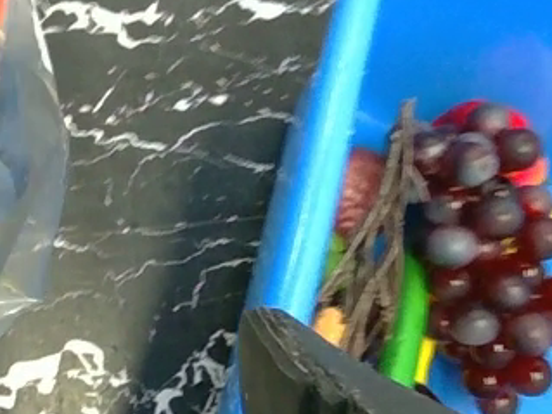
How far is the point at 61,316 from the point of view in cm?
35.6

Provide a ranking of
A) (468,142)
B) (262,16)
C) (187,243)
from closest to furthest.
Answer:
1. (468,142)
2. (187,243)
3. (262,16)

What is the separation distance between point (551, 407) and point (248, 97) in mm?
240

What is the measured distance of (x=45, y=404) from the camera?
1.121 ft

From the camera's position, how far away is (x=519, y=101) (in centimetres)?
43.6

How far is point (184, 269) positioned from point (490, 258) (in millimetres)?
144

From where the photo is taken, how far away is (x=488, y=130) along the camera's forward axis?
1.250 feet

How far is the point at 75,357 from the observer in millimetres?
353

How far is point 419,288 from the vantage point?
36.4 centimetres

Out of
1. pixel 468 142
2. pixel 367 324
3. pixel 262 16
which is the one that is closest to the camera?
pixel 367 324

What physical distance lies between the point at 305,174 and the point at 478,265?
118 mm

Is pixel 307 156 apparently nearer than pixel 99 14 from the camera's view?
Yes

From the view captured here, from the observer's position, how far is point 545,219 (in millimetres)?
373

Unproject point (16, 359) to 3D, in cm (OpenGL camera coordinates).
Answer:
(-12.4, -7.3, -34.2)

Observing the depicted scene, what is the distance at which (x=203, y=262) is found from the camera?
1.295ft

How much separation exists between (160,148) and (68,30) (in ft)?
0.272

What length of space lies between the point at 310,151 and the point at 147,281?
131 mm

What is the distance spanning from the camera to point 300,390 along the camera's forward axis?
10.5 cm

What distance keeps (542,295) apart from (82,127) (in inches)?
9.42

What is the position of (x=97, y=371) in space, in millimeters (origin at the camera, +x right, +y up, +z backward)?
(-87, -80, -356)

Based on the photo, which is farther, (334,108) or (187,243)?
(187,243)

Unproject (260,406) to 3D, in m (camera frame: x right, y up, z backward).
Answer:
(-0.003, -0.034, -0.130)

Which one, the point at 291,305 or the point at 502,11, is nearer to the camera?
the point at 291,305
